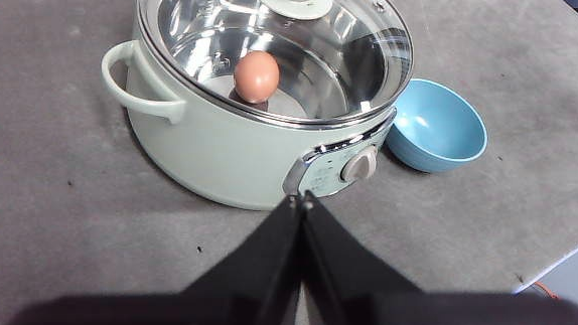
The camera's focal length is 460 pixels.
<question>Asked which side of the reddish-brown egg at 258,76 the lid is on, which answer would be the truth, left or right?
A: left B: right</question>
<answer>B</answer>
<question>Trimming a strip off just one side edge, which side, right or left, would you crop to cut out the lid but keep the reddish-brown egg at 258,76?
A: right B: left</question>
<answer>A</answer>
